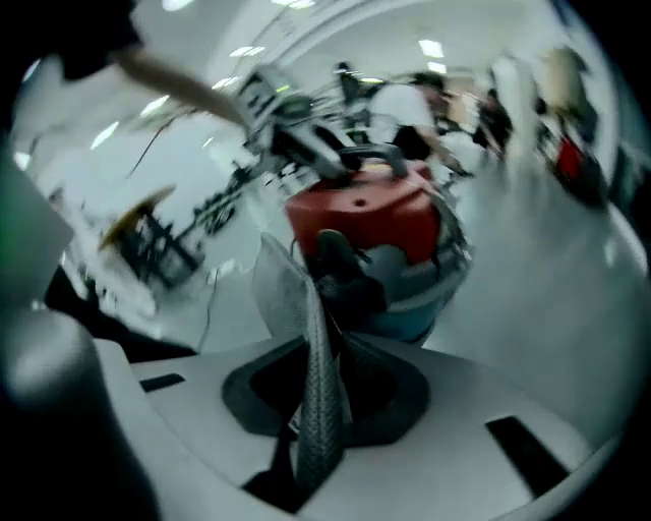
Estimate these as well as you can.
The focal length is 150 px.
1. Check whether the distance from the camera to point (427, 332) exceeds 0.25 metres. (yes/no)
Yes
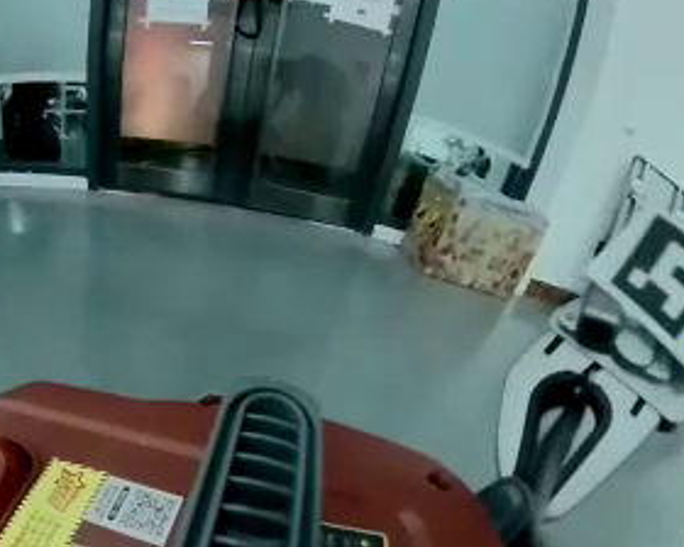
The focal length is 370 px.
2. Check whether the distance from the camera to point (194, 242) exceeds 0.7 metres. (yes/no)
Yes
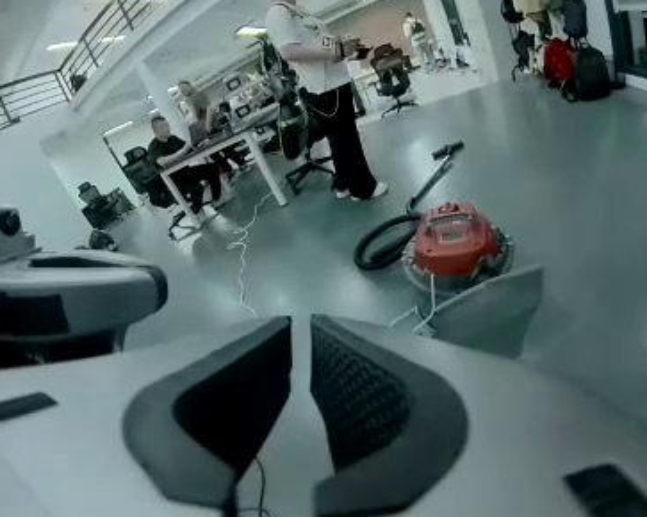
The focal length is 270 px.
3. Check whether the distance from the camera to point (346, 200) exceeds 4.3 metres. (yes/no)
No
